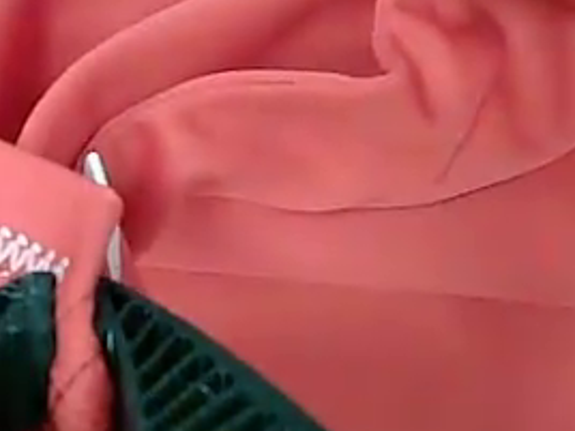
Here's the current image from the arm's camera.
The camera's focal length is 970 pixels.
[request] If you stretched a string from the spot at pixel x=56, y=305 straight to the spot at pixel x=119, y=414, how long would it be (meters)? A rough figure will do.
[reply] 0.02 meters
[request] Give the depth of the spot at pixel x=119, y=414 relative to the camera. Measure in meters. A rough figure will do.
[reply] 0.12 meters
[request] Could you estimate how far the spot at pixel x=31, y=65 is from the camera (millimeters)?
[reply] 157 millimeters
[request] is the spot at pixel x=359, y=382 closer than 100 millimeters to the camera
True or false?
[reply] False
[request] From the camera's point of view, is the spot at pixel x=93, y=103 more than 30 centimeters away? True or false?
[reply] False
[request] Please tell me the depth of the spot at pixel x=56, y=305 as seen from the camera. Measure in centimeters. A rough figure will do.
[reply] 13 centimeters
